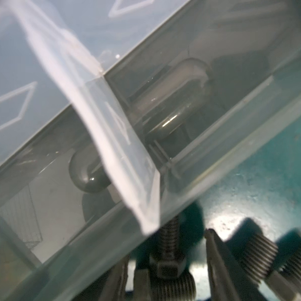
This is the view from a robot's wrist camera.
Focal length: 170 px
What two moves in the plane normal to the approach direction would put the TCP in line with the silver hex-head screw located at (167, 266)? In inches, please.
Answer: Right: 0.0in, down: 0.4in.
